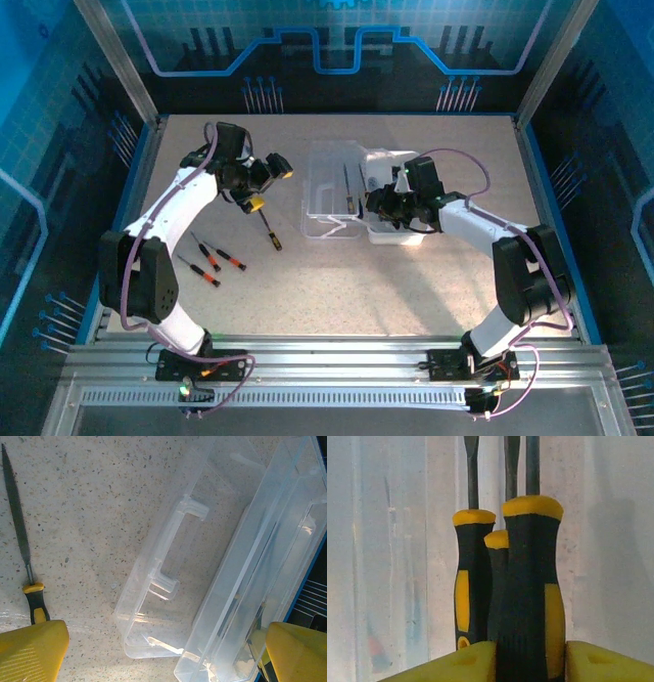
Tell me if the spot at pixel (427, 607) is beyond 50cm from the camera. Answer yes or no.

no

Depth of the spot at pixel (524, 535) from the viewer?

9.4cm

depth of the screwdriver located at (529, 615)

9.0cm

